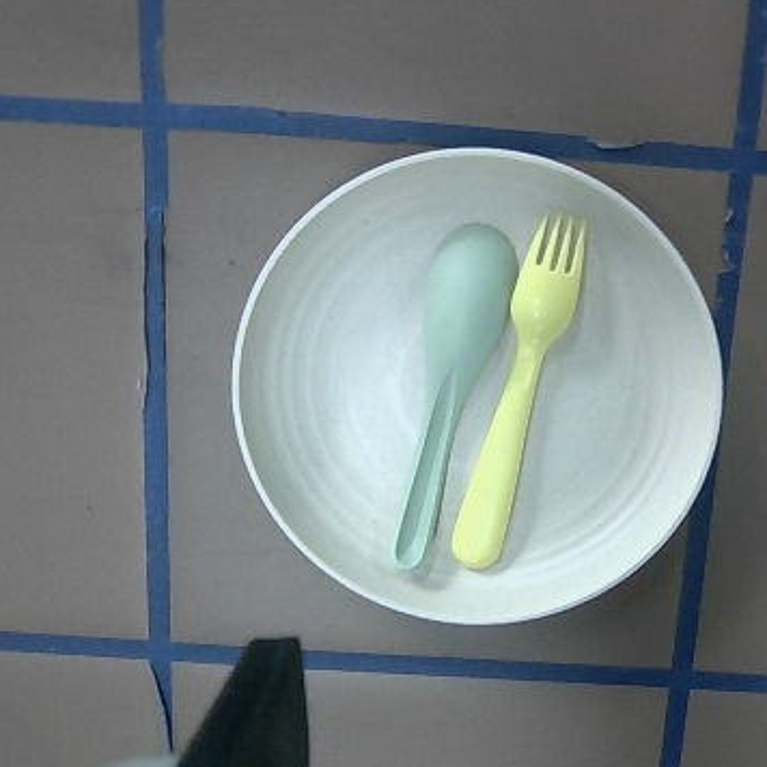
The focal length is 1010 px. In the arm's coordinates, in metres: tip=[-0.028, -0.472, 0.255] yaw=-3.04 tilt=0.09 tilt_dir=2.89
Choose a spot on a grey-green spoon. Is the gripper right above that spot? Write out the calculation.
Grey-green spoon: pixel (442, 367)
Going straight down, the gripper lands at: (519, 360)
Offset right in the picture ≈ -0.031 m
Offset up in the picture ≈ -0.001 m
Picture right, in the arm's axes = (cos(yaw), sin(yaw)) = (cos(-3.04), sin(-3.04)) = (-0.995, -0.101)
Picture up, in the arm's axes = (-sin(yaw), cos(yaw)) = (0.101, -0.995)
Move = offset right × picture right + offset up × picture up = -0.031 × (-0.995, -0.101) + (-0.001) × (0.101, -0.995) = (0.031, 0.004) m
Goal = tip + move = (-0.028, -0.472) + (0.031, 0.004) = (0.003, -0.468) m
Length of the move = √(0.031² + 0.004²) = 0.031 m
Lined up (within 0.02 m)? 0.031 ≥ 0.02, so no
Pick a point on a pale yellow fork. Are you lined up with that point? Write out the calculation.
Pale yellow fork: pixel (518, 425)
Going straight down, the gripper lands at: (519, 360)
Offset right in the picture ≈ -0.001 m
Offset up in the picture ≈ -0.027 m
Picture right, in the arm's axes = (cos(yaw), sin(yaw)) = (cos(-3.04), sin(-3.04)) = (-0.995, -0.101)
Picture up, in the arm's axes = (-sin(yaw), cos(yaw)) = (0.101, -0.995)
Move = offset right × picture right + offset up × picture up = -0.001 × (-0.995, -0.101) + (-0.027) × (0.101, -0.995) = (-0.002, 0.027) m
Goal = tip + move = (-0.028, -0.472) + (-0.002, 0.027) = (-0.030, -0.445) m
Length of the move = √((-0.002)² + 0.027²) = 0.027 m
Lined up (within 0.02 m)? 0.027 ≥ 0.02, so no
